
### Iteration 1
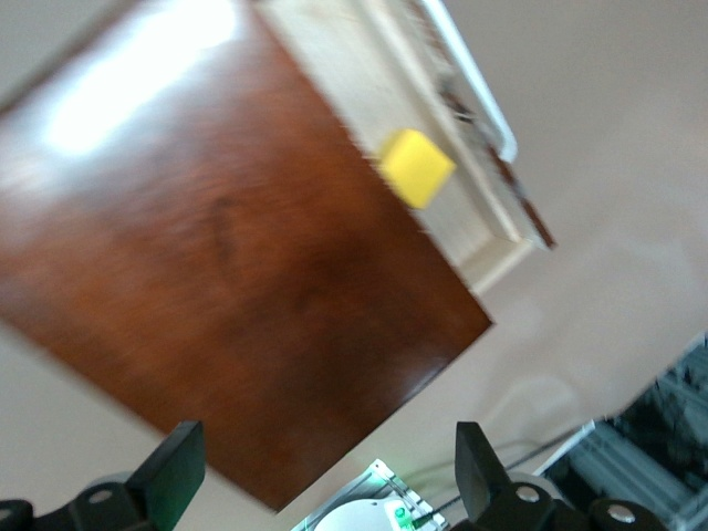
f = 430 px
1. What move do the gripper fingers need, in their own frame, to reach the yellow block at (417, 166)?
Right: 6.1 cm, up: 13.2 cm, forward: 20.9 cm.

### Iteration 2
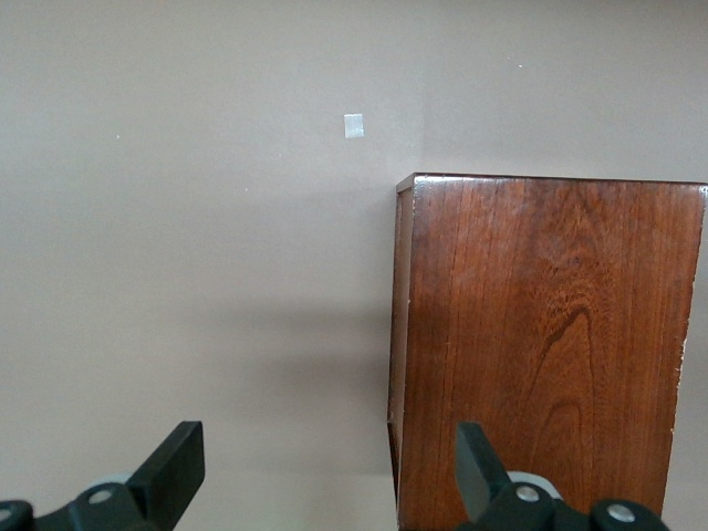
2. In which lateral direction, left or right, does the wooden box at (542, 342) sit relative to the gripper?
Right.
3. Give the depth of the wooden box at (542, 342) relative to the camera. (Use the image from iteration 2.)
Roughly 38.7 cm.
